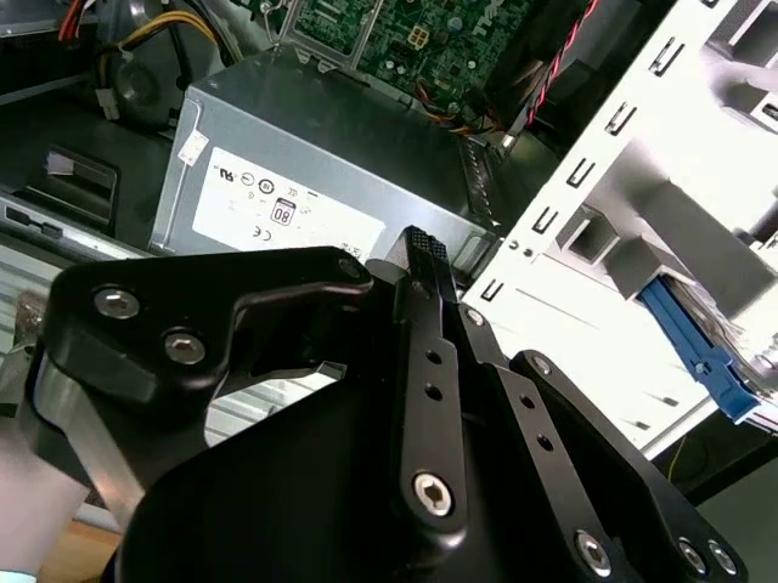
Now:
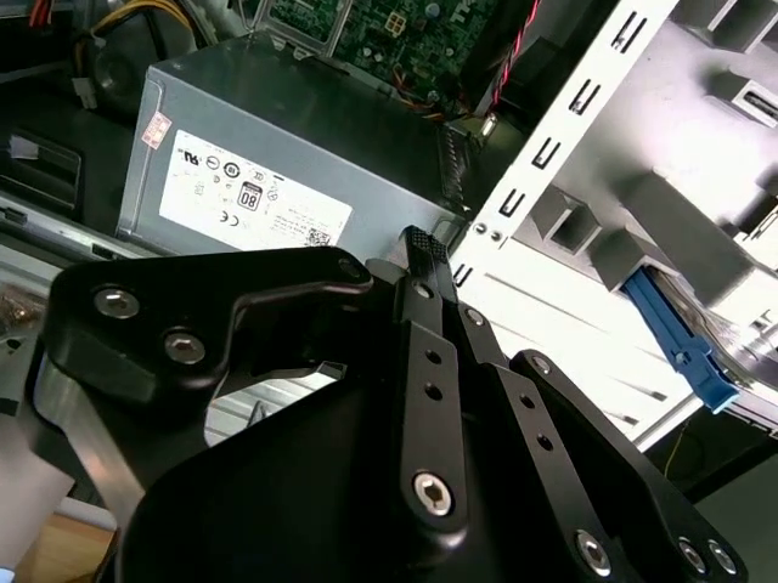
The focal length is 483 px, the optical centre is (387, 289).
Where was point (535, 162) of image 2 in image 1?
[569, 181]
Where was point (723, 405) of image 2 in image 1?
[745, 415]
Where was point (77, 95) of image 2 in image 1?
[100, 106]
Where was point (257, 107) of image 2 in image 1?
[292, 125]
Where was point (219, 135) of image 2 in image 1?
[255, 152]
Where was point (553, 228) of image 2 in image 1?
[571, 238]
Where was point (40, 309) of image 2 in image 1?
hidden
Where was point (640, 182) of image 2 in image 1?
[656, 192]
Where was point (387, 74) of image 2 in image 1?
[408, 86]
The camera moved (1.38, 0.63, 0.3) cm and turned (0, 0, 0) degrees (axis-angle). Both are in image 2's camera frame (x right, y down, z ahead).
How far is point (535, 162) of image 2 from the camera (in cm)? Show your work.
In image 1: (569, 181)
Lens distortion: small
Without the rotation = (569, 181) rotated by (0, 0, 0) degrees = (569, 181)
Parallax in x = 569 - 535 = 34 px
Pixels from centre = 569 - 387 = 182 px
Depth = (focal length × move right - pixels from centre × move ahead) / parallax = (483 × 1.38 - 182 × 0.3) / 34 = (666.54 - 54.6) / 34 = 611.94 / 34 = 18.0 cm
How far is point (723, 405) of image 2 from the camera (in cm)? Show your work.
In image 1: (745, 415)
Lens distortion: small
Without the rotation = (745, 415) rotated by (0, 0, 0) degrees = (745, 415)
Parallax in x = 745 - 723 = 22 px
Pixels from centre = 745 - 387 = 358 px
Depth = (focal length × move right - pixels from centre × move ahead) / parallax = (483 × 1.38 - 358 × 0.3) / 22 = (666.54 - 107.4) / 22 = 559.14 / 22 = 25.4 cm
